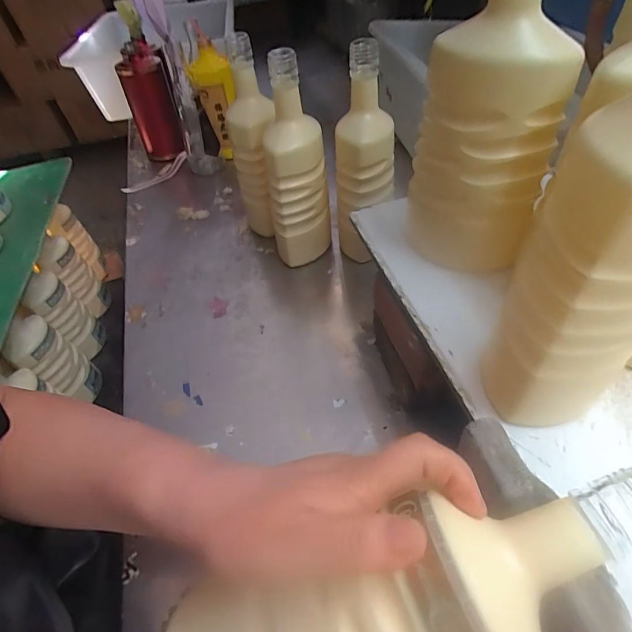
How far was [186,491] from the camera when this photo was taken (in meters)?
0.21

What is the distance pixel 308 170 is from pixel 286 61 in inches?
4.63

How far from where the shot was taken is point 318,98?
85.4cm

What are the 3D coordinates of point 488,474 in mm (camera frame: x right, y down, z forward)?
(95, 88, 228)

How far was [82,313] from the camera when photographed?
2.568 ft

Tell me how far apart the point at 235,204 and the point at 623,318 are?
1.917ft

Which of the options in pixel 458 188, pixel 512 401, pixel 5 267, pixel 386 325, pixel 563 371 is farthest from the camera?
pixel 5 267

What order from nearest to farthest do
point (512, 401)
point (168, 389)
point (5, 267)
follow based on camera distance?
1. point (512, 401)
2. point (168, 389)
3. point (5, 267)

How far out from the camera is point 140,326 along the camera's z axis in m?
0.53

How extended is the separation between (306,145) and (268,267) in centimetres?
17.8

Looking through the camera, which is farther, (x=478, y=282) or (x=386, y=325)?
(x=386, y=325)

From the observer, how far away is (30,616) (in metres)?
0.23

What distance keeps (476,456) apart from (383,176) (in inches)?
14.47

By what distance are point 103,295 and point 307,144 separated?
0.61 meters

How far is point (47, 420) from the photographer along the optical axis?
0.920ft

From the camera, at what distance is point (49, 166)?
735 mm

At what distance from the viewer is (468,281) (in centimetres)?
35.4

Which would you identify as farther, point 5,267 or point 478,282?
point 5,267

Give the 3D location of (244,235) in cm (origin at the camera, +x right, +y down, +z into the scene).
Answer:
(-11.0, -12.4, 63.8)

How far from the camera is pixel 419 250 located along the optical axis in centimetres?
39.6

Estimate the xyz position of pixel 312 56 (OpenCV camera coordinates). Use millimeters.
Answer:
(-7, -589, 938)

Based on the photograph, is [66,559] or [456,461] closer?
[456,461]

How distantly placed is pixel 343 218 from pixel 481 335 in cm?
29.2
